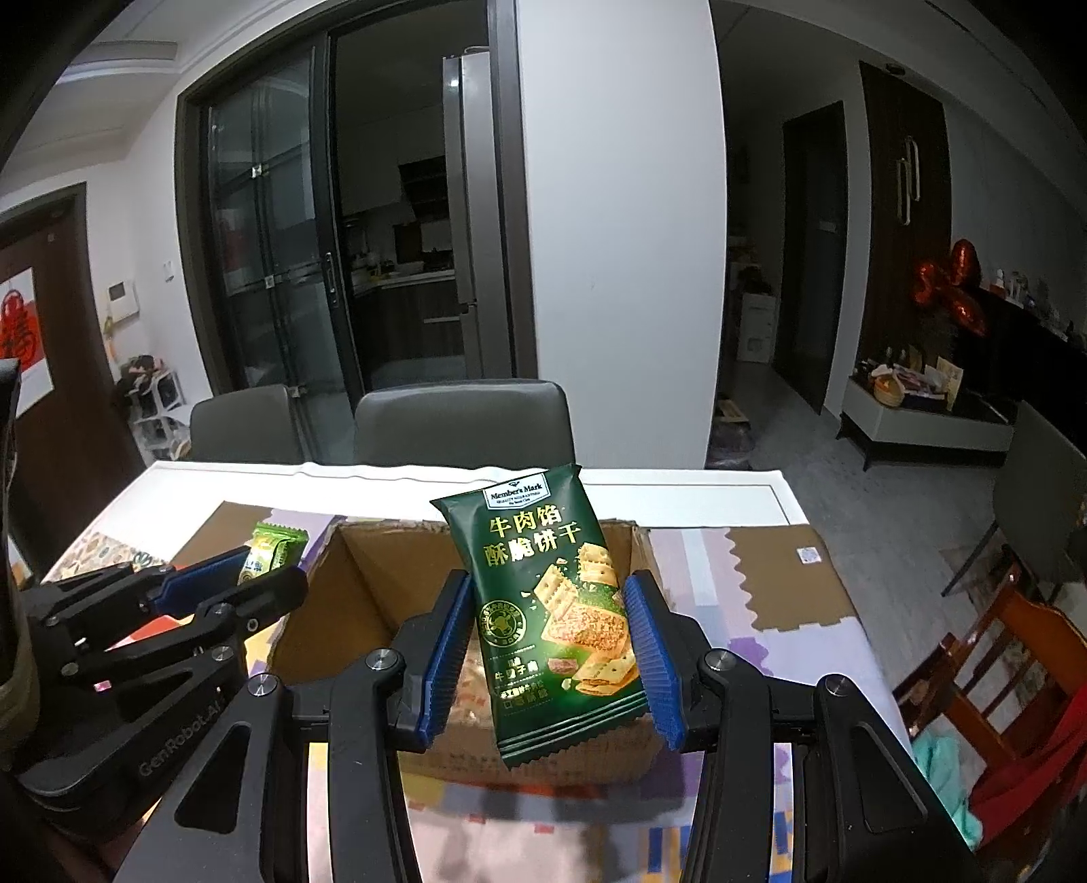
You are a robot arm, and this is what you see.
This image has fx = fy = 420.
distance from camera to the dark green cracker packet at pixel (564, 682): 0.101 meters.
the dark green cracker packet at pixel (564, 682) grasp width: 0.041 meters.
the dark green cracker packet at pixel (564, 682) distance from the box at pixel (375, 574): 0.269 meters.
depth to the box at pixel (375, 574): 0.322 meters.
